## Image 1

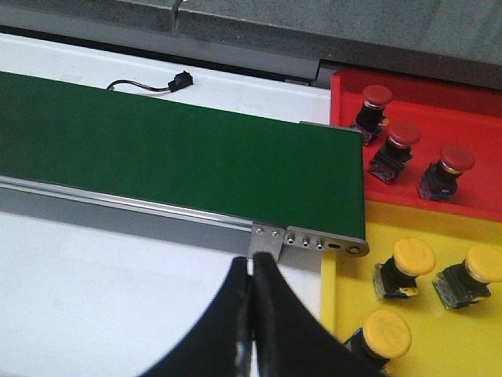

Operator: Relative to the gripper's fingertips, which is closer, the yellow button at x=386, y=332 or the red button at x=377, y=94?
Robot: yellow button
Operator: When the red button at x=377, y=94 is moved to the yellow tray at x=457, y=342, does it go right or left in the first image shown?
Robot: right
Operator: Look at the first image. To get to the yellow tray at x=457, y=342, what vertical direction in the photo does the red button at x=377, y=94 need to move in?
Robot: down
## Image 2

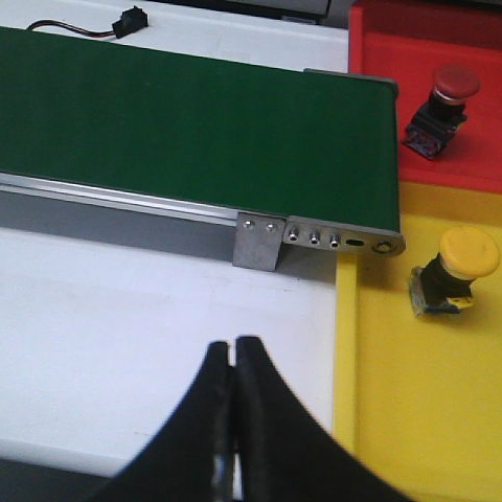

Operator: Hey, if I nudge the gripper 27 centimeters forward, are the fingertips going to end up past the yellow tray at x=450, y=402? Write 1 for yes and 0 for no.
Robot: 1
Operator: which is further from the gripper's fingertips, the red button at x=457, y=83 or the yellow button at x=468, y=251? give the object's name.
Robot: red button
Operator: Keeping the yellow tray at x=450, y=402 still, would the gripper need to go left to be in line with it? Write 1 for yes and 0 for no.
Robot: 0
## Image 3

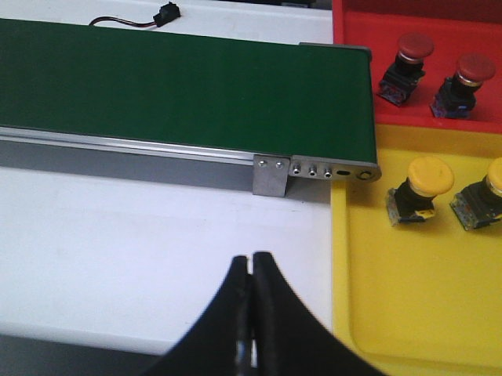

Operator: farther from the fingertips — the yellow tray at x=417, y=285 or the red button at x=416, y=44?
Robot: red button
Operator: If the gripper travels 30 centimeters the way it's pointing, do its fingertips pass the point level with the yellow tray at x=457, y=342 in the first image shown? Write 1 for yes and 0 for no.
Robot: 1
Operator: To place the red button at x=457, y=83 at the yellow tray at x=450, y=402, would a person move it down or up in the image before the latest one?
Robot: down
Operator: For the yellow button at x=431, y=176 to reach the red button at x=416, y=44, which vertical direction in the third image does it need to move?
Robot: up
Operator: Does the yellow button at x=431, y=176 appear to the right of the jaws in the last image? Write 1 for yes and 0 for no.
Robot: 1
